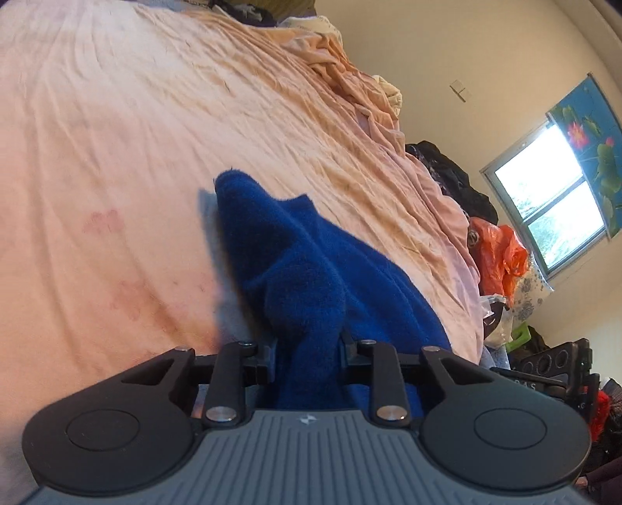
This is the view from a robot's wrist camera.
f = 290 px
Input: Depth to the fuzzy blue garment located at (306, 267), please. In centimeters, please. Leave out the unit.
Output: 14.8
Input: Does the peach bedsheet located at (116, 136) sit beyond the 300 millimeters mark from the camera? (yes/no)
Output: No.
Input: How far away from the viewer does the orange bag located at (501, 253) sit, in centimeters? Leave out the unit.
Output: 82.2
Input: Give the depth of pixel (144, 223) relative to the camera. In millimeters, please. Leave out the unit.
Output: 144
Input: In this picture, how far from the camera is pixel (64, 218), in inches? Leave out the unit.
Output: 4.2
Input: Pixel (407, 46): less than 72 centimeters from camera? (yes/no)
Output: No.
